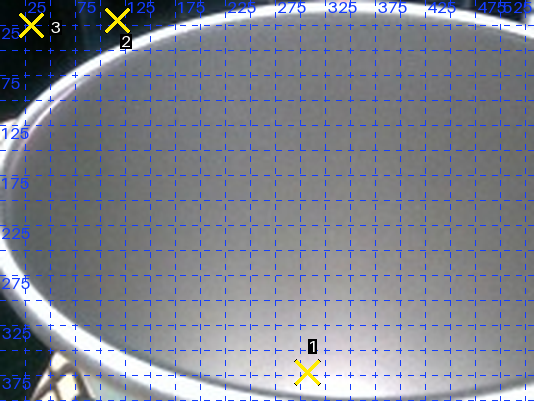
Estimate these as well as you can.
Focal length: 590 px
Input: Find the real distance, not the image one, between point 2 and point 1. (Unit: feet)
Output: 4.8
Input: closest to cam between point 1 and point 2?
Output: point 1
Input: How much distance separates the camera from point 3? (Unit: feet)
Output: 4.6
